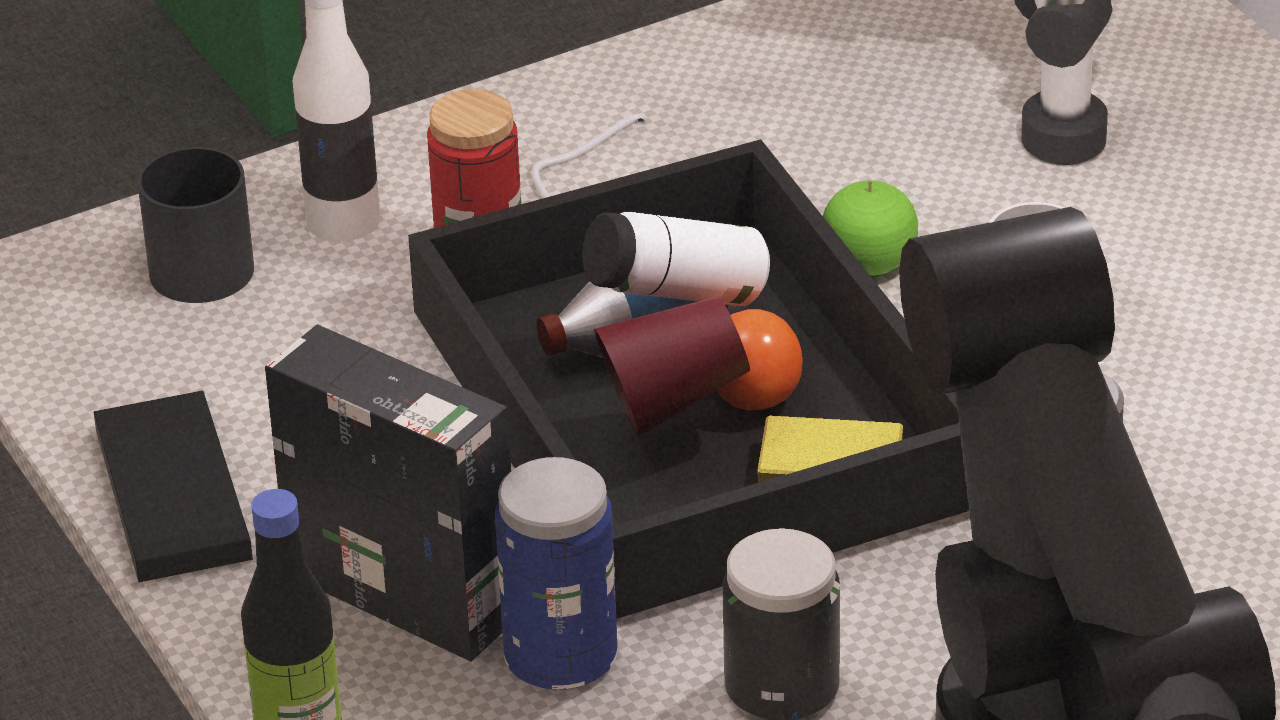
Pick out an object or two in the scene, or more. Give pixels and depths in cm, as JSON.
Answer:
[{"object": "bottle", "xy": [287, 622], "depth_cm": 270.7}, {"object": "jar", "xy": [472, 156], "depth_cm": 315.6}]

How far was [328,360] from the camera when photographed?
285.5 centimetres

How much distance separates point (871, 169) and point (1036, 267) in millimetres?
708

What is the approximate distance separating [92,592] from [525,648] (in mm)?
1368

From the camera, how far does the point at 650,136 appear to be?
3396mm

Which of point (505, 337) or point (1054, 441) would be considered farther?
point (505, 337)

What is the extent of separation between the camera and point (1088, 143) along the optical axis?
3335mm

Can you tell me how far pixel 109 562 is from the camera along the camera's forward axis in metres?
2.99

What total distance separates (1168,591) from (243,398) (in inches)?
31.81

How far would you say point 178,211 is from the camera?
10.428 feet

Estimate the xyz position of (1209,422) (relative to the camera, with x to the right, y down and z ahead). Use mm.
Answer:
(428, 47, 3081)

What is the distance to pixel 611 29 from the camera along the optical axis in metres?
4.91

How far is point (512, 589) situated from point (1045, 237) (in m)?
0.45

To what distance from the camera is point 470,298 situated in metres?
3.21

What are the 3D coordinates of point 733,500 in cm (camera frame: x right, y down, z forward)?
(6.6, 10.0, 290.9)

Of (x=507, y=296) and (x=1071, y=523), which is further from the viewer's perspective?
(x=507, y=296)

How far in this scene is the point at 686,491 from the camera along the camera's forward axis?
303.0 centimetres

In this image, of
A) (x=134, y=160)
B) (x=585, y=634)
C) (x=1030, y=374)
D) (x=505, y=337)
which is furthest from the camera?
(x=134, y=160)
